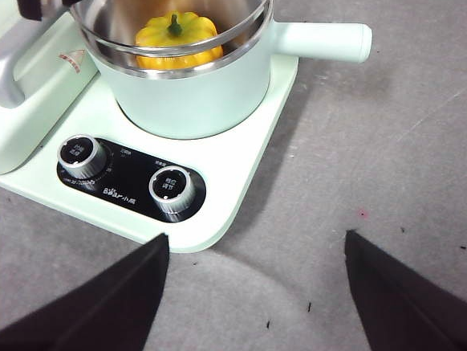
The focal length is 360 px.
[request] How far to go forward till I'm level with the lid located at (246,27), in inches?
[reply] Approximately 7.0 inches
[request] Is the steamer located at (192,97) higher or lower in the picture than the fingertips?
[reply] Higher
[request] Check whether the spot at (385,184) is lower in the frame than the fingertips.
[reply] No
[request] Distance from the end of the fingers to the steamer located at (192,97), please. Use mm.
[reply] Approximately 181 millimetres
